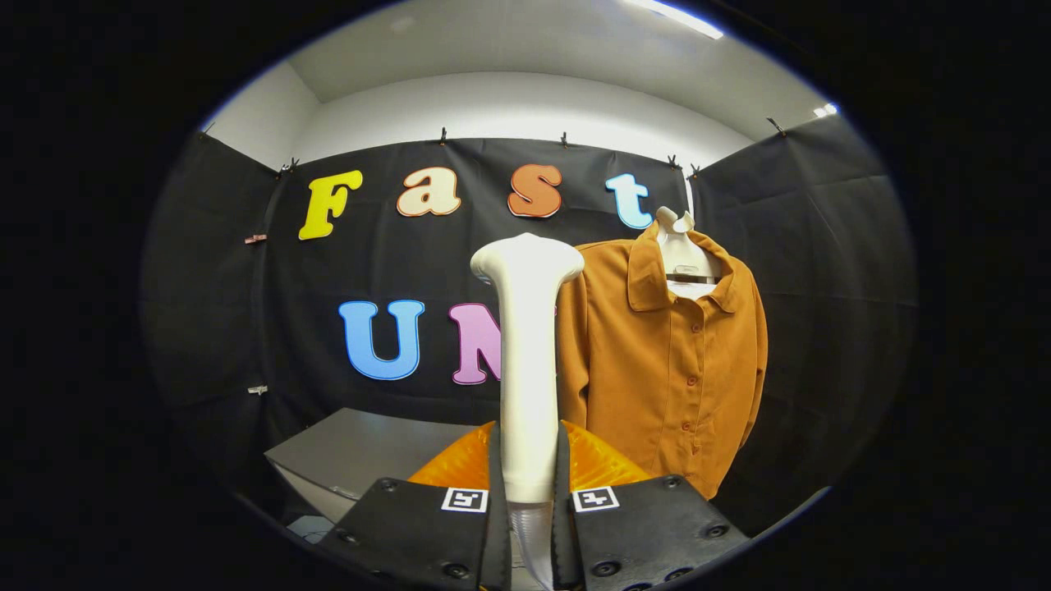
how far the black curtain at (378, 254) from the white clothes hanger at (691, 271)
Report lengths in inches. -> 36.2in
